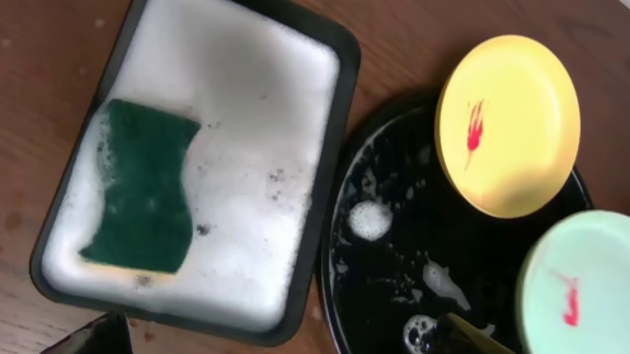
* **the green sponge @ (x=142, y=201) sideways distance from gripper:** 96 millimetres to the left
* **TCP approach distance the green sponge @ (x=142, y=201):** 184 millimetres
